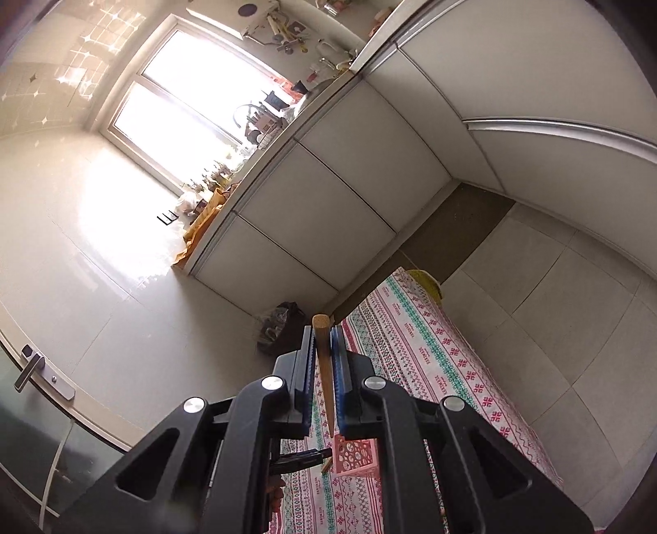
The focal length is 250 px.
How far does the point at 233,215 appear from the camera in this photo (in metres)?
1.014

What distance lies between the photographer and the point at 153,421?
0.483 metres

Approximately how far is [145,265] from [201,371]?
528 millimetres

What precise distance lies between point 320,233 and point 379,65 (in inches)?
29.07

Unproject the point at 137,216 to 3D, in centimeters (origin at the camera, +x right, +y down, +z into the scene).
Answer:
(-100.0, -29.4, 105.9)

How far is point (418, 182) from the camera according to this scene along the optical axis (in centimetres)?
103.8

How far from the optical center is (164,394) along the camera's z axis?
1.923ft

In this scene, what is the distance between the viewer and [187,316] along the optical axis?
0.913m

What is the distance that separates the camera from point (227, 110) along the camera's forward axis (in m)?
1.328

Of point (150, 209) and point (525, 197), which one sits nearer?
point (525, 197)

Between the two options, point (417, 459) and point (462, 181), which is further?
point (462, 181)

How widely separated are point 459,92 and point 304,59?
1128 millimetres

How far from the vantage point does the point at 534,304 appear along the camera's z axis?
0.514 meters

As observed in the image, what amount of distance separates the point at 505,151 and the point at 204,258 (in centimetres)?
123.9

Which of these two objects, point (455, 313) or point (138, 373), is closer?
point (138, 373)

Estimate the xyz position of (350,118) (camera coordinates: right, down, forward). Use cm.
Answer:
(10.5, -61.6, 88.2)

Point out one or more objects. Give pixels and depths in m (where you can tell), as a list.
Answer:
- metal handle (30, 372)
- dark bag (283, 329): 1.004 m
- small table (430, 353): 0.396 m
- basket (355, 453): 0.300 m
- tiled floor (554, 295)

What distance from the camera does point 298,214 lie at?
1.050 metres
